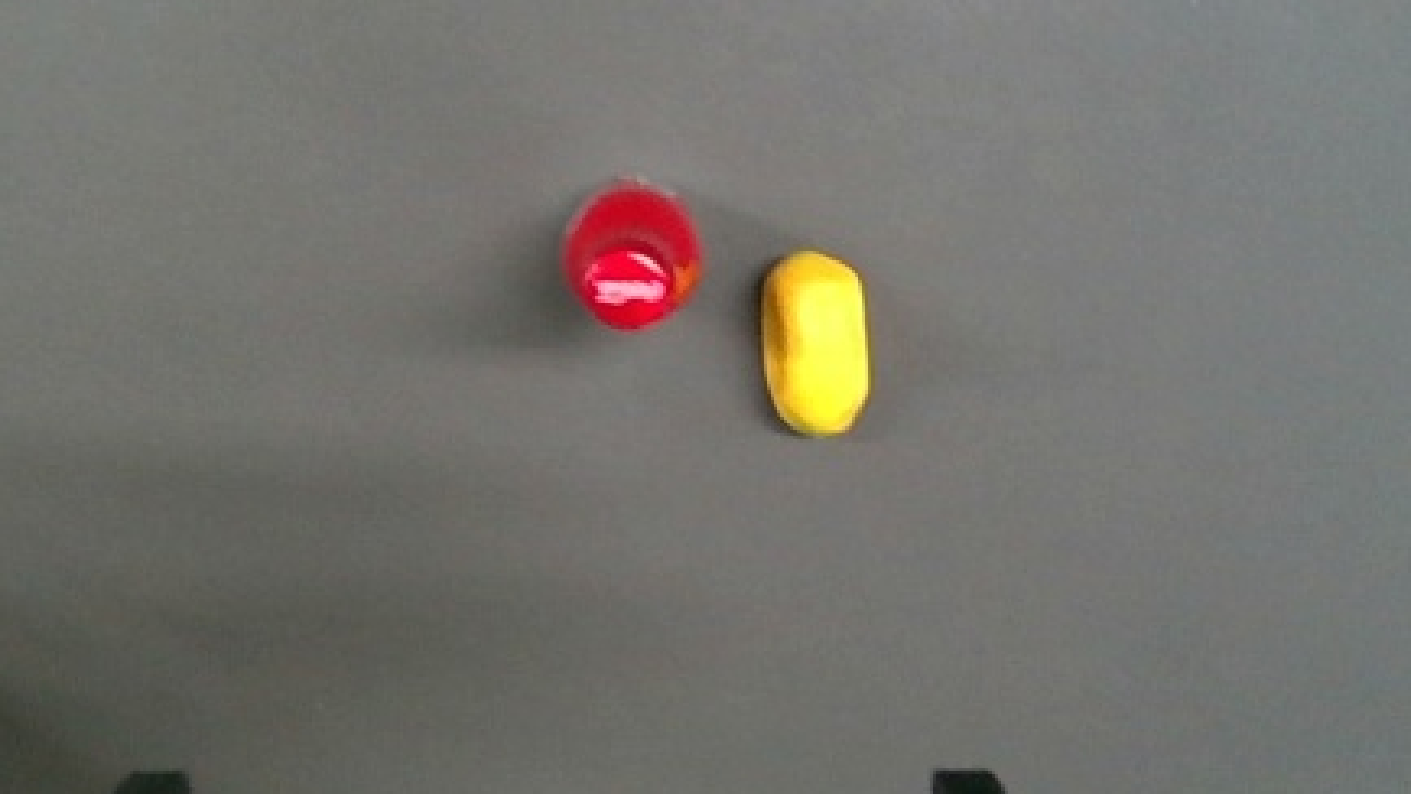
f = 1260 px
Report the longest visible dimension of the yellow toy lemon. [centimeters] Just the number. 7.9
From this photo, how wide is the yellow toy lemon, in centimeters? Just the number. 4.5
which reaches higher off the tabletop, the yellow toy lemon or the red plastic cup red plastic cup
